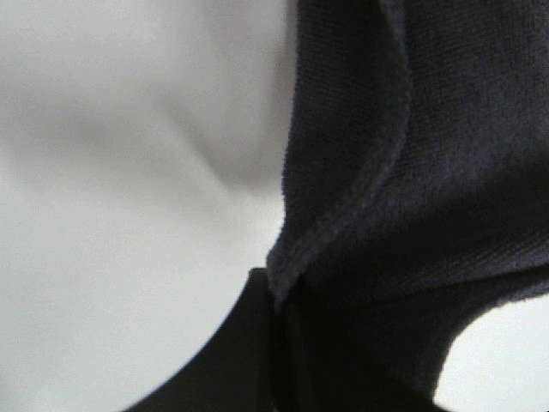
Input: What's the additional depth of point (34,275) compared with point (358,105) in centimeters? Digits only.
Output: 3.3
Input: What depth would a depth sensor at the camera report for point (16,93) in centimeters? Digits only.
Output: 12.3
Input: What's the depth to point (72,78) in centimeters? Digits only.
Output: 12.2
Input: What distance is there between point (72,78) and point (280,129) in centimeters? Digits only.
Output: 6.2
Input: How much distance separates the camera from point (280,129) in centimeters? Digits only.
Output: 13.5
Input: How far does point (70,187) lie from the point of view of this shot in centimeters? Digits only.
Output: 13.9
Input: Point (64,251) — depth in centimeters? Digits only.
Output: 15.0
